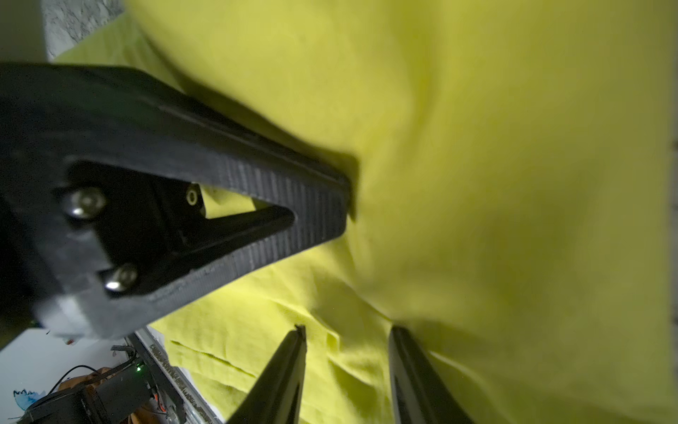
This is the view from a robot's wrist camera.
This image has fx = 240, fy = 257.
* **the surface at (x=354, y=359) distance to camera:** 98 millimeters
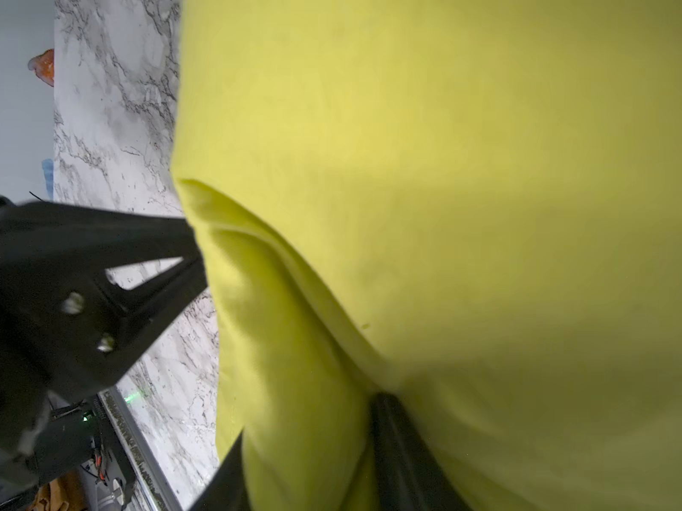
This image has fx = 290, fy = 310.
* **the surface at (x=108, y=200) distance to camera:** 283 millimeters
